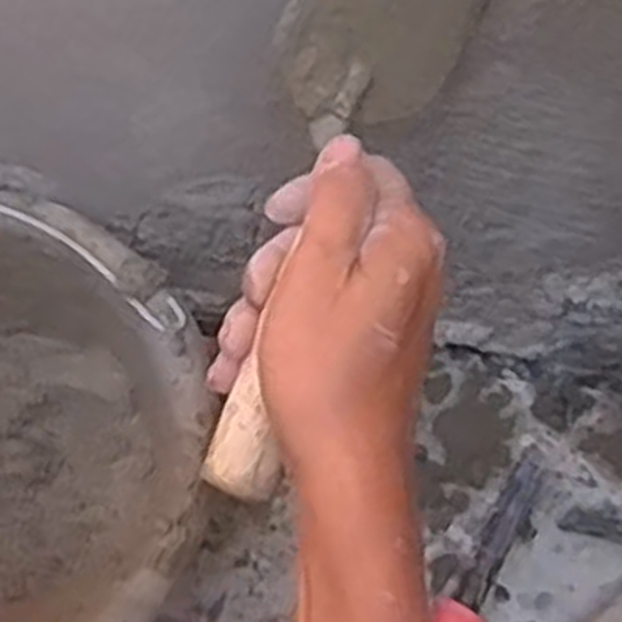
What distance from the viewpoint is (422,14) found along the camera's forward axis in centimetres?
44.3

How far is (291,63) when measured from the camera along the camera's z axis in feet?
1.397

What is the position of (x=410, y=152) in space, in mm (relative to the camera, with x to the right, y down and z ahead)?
(51, -82, 577)

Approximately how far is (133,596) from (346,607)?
0.633 feet

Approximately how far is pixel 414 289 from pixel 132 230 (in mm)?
320

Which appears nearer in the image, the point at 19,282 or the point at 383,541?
the point at 383,541

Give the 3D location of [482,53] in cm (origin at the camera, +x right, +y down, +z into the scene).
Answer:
(7.8, -11.8, 51.0)

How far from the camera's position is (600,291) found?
2.256 feet

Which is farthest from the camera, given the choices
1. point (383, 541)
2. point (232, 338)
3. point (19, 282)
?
point (19, 282)

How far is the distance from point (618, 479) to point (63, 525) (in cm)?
35.0

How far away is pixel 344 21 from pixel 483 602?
0.392 metres

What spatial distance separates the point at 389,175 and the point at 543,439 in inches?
13.87

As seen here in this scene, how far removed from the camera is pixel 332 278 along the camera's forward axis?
39.2 cm

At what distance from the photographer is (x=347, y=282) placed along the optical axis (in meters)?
0.392

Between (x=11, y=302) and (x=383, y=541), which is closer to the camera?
(x=383, y=541)

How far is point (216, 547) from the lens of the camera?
70.1cm

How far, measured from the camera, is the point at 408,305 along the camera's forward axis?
1.303 ft

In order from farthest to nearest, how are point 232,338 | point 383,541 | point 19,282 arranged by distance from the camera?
1. point 19,282
2. point 232,338
3. point 383,541

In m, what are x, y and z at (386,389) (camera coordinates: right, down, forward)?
(0.027, 0.027, 0.397)

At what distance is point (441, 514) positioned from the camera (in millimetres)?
718

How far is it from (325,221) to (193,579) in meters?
0.365

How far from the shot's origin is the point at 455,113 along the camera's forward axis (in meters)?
0.549
